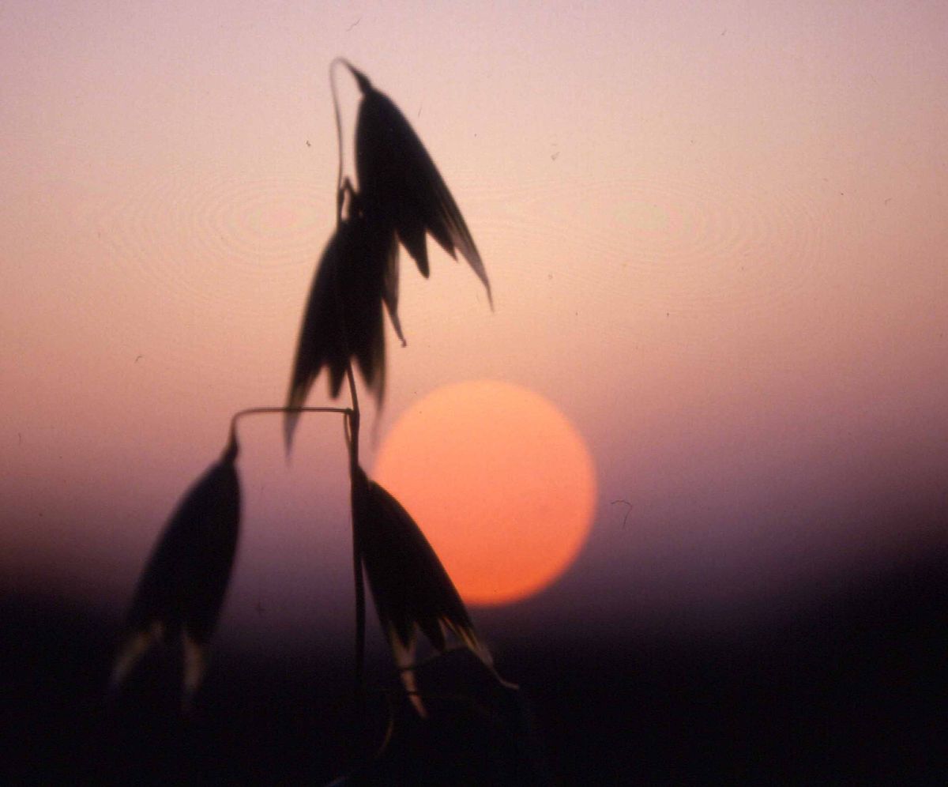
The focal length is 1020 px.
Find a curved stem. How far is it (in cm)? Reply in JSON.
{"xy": [352, 393], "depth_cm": 10.2}
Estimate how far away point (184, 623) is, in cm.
9.8
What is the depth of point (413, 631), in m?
0.106
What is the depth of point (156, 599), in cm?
9.7
